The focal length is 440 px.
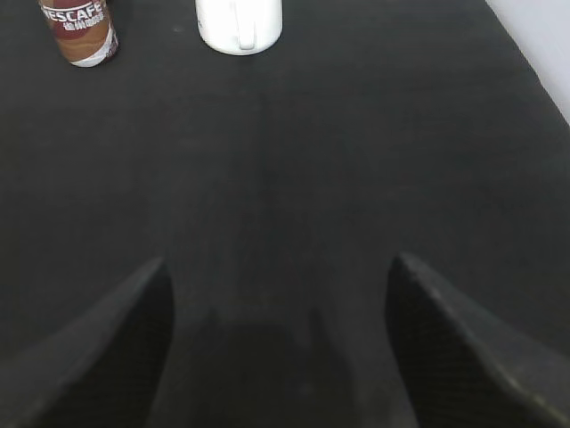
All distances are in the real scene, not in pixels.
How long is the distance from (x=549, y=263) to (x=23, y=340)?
342 mm

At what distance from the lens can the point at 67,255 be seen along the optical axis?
305 millimetres

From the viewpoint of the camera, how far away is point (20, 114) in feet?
1.28

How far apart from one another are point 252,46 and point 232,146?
125 mm

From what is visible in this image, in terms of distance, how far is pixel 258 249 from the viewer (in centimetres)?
30.6

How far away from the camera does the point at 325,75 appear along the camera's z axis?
1.372ft

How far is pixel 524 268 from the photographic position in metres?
0.29

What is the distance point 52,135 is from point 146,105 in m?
0.08

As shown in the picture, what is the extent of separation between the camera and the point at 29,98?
0.40m

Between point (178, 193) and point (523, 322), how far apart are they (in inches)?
9.88

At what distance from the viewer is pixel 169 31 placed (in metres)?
0.46

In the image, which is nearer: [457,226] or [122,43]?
[457,226]

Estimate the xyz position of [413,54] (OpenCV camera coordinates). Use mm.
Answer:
(125, -141, 433)

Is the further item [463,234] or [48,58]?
[48,58]

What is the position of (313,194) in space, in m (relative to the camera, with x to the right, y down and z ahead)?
(0.020, -0.002, 0.333)

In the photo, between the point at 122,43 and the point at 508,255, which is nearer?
the point at 508,255

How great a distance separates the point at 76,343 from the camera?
0.07 m

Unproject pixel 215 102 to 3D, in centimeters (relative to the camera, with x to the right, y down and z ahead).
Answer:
(-6.5, -8.7, 39.8)

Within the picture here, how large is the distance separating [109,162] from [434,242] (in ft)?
0.85

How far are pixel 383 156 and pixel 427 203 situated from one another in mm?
54

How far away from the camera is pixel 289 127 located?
1.238ft
